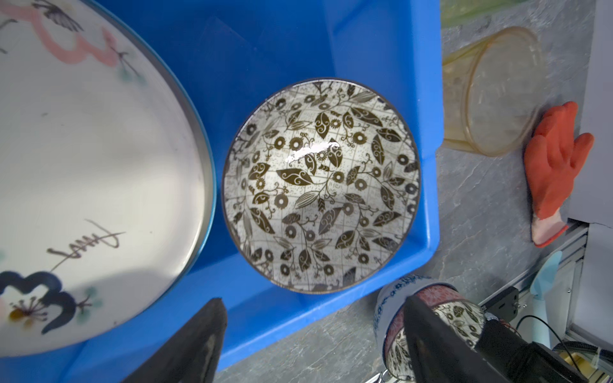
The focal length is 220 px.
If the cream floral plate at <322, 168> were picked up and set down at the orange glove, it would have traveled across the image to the right.
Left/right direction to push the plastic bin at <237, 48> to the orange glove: right.
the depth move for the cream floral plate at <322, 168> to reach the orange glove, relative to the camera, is farther
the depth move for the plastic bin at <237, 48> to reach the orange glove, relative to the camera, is farther
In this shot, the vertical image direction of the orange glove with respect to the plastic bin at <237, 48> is down.
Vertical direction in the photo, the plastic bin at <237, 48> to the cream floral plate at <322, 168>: down.
